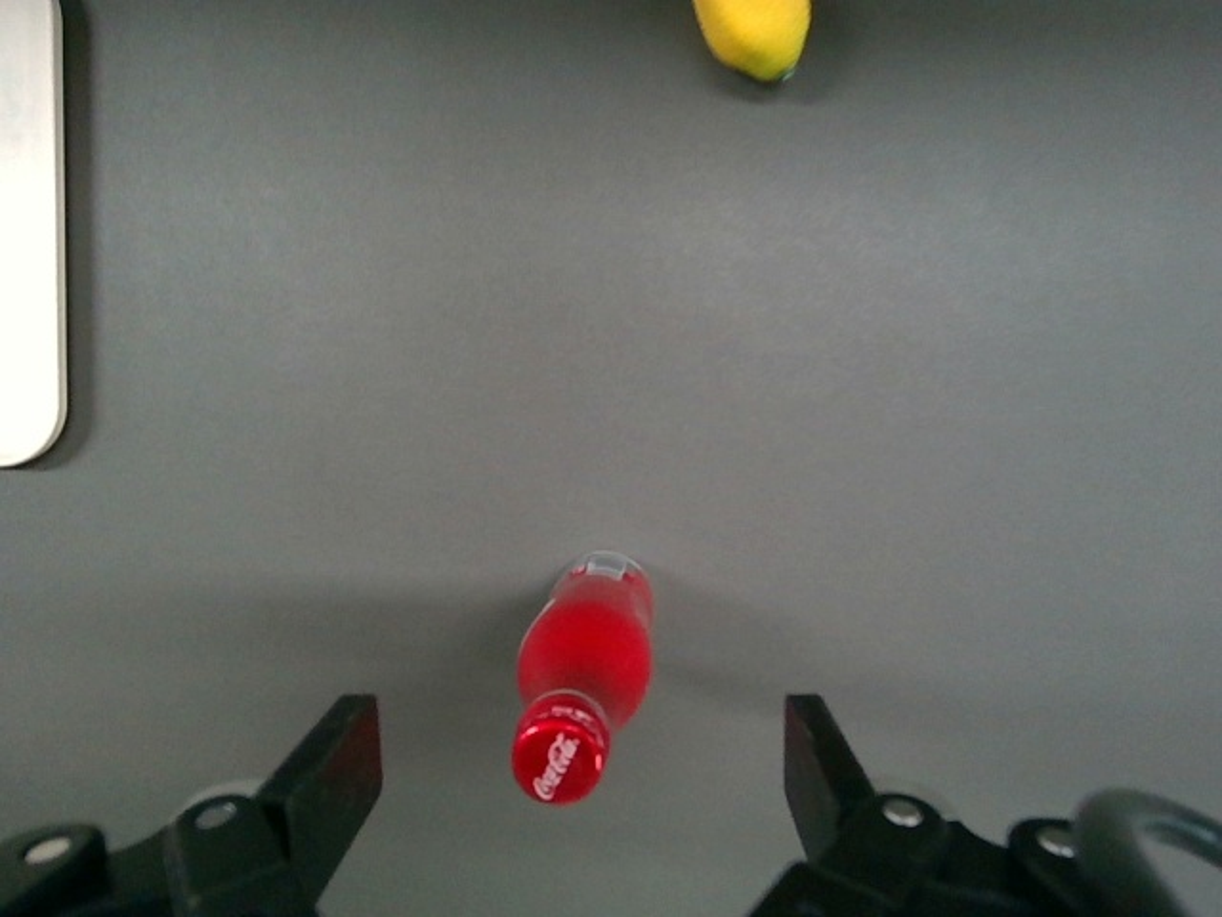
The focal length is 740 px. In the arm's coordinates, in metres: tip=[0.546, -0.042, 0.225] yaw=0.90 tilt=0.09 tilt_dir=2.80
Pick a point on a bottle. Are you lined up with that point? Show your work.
Bottle: at (579, 673)
Spot straight below the gripper: (617, 538)
Error right in the picture ≈ -0.006 m
Error up in the picture ≈ -0.019 m
Picture right, in the arm's axes = (cos(yaw), sin(yaw)) = (cos(0.90), sin(0.90)) = (0.622, 0.783)
Picture up, in the arm's axes = (-sin(yaw), cos(yaw)) = (-0.783, 0.622)
Move = error right × picture right + error up × picture up = -0.006 × (0.622, 0.783) + (-0.019) × (-0.783, 0.622) = (0.011, -0.017) m
Goal = tip + move = (0.546, -0.042) + (0.011, -0.017) = (0.557, -0.059) m
Length of the move = √(0.011² + (-0.017)²) = 0.02025 m
Lined up (within 0.02 m)? 0.02025 ≥ 0.02, so no
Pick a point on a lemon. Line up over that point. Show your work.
Lemon: at (753, 33)
Spot straight below the gripper: (617, 538)
Error right in the picture ≈ 0.068 m
Error up in the picture ≈ 0.239 m
Picture right, in the arm's axes = (cos(yaw), sin(yaw)) = (cos(0.90), sin(0.90)) = (0.622, 0.783)
Picture up, in the arm's axes = (-sin(yaw), cos(yaw)) = (-0.783, 0.622)
Move = error right × picture right + error up × picture up = 0.068 × (0.622, 0.783) + 0.239 × (-0.783, 0.622) = (-0.145, 0.202) m
Goal = tip + move = (0.546, -0.042) + (-0.145, 0.202) = (0.401, 0.160) m
Length of the move = √((-0.145)² + 0.202²) = 0.249 m
Lined up before the move (within 0.02 m)? 0.249 ≥ 0.02, so no
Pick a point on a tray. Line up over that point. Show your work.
Tray: at (29, 232)
Spot straight below the gripper: (617, 538)
Error right in the picture ≈ -0.310 m
Error up in the picture ≈ 0.169 m
Picture right, in the arm's axes = (cos(yaw), sin(yaw)) = (cos(0.90), sin(0.90)) = (0.622, 0.783)
Picture up, in the arm's axes = (-sin(yaw), cos(yaw)) = (-0.783, 0.622)
Move = error right × picture right + error up × picture up = -0.310 × (0.622, 0.783) + 0.169 × (-0.783, 0.622) = (-0.325, -0.138) m
Goal = tip + move = (0.546, -0.042) + (-0.325, -0.138) = (0.221, -0.180) m
Length of the move = √((-0.325)² + (-0.138)²) = 0.353 m
Lined up before the move (within 0.02 m)? 0.353 ≥ 0.02, so no
